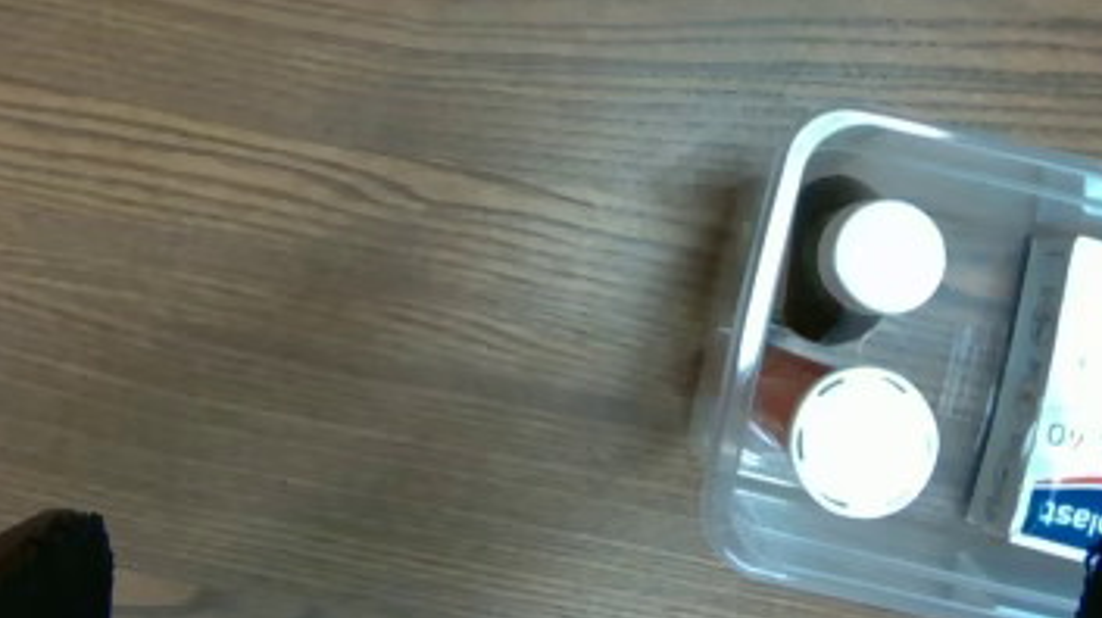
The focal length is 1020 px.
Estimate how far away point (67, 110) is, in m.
0.361
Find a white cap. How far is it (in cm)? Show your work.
Location: (869, 432)
Edges: (864, 366), (864, 516)
Size in the image = 516 − 366 = 150 px
Real size ≈ 3.4 cm
Depth = focal length × real size ÷ size in the image = 1020 × 3.4 ÷ 150 = 23.1 cm
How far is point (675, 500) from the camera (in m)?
0.369
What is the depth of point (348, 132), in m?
0.368
